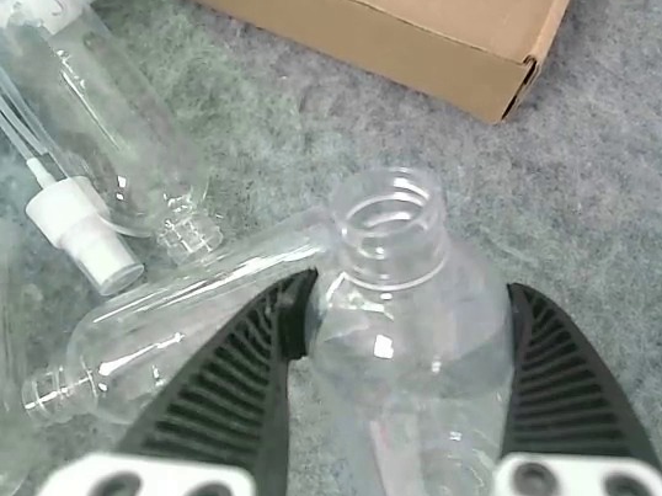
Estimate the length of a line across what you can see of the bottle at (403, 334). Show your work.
Actual size ≈ 4.3 cm
Opposite edges: (308, 334), (511, 334)
Size in pixels = 511 - 308 = 203 px
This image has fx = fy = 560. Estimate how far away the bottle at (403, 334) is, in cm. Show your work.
Distance from the camera = focal length × actual size / size in pixels = 560 × 4.3 / 203 = 11.9 cm
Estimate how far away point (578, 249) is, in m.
0.219
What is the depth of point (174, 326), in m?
0.207
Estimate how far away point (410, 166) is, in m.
0.225
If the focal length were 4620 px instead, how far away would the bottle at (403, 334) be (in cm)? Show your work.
Distance from the camera = focal length × actual size / size in pixels = 4620 × 4.3 / 203 = 97.9 cm
